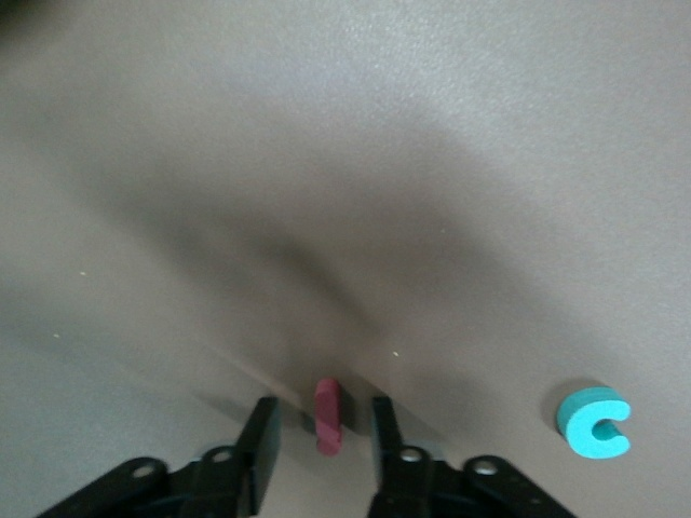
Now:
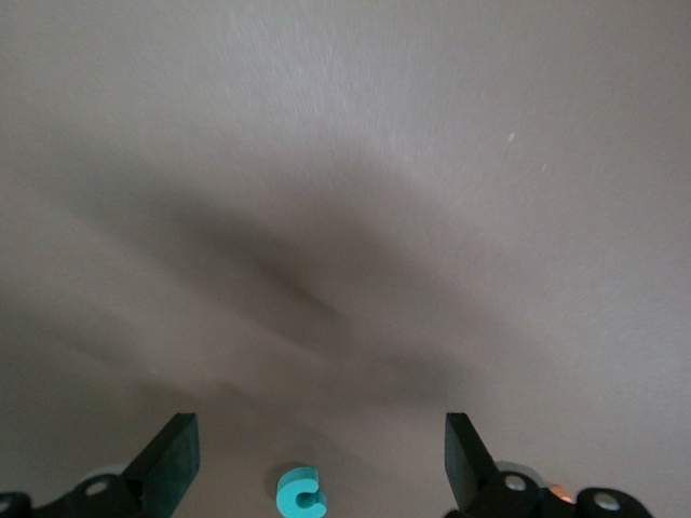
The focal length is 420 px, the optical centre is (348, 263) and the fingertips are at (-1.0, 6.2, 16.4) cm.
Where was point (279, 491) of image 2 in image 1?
[565, 415]
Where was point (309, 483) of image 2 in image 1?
[609, 406]
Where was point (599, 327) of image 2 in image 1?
out of view
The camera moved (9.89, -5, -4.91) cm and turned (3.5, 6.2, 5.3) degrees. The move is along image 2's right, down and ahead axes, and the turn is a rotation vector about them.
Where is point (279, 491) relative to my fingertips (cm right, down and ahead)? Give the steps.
Same point in image 1: (565, 415)
Lens distortion: small
Without the rotation = (565, 415) rotated by (-3.5, -6.2, -5.3) degrees = (528, 418)
Parallax in x = 528 − 279 = 249 px
Pixels from centre = 528 − 348 = 180 px
Depth = (focal length × move right − pixels from centre × move ahead) / parallax = (420 × 9.89 − 180 × (-4.91)) / 249 = (4153.8 − (-883.8)) / 249 = 5037.6 / 249 = 20.2 cm
Right of the camera ≈ -3.4 cm
Down from the camera ≈ 11.1 cm
Offset = (right, down, depth) − fingertips = (-3.4, 11.1, 20.2) − (-1.0, 6.2, 16.4) = (-2.4, 4.9, 3.8) cm
Would the fingertips close on that exact spot? no
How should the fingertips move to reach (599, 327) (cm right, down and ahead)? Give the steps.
Same point in image 1: out of view, so can't triangulate
Depth ≈ 18.8 cm
Right of the camera ≈ 11.4 cm
Down from the camera ≈ 2.9 cm
Offset = (right, down, depth) − fingertips = (11.4, 2.9, 18.8) − (-1.0, 6.2, 16.4) = (12.4, -3.3, 2.4) cm
Would the fingertips close on that exact spot? no
